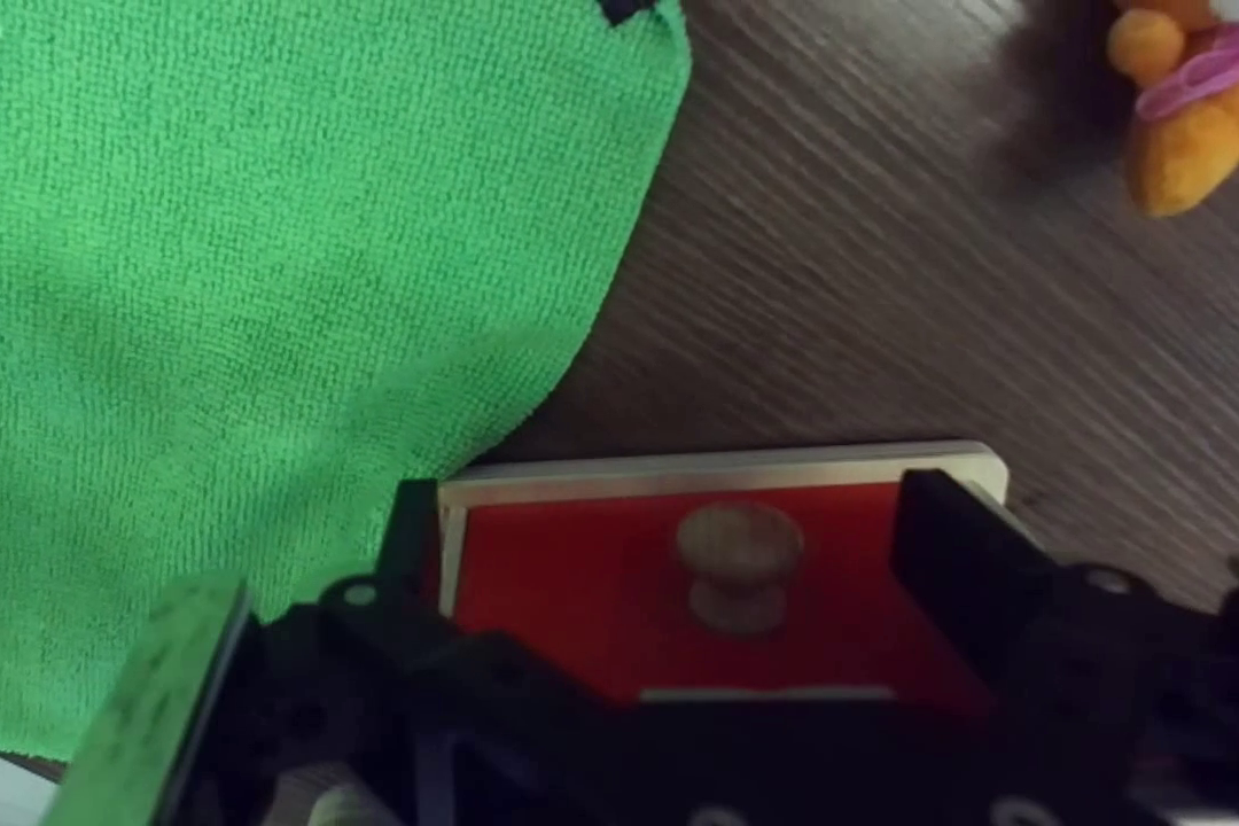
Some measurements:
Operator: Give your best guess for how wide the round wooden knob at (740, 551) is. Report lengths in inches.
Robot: 0.9 inches
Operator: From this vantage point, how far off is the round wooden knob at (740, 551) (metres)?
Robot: 0.177 metres
